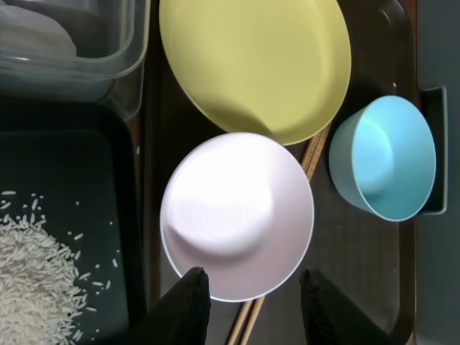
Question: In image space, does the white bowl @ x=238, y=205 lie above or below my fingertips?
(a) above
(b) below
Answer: a

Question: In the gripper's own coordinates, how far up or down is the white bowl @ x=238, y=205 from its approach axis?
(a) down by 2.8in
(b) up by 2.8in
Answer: a

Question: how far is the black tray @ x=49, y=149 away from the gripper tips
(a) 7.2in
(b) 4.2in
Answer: a

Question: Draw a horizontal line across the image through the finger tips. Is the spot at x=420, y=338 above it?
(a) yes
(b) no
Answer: b

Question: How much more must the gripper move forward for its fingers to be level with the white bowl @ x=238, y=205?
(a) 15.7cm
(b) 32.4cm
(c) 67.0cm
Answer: a

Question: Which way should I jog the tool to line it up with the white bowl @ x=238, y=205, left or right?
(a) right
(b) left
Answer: b

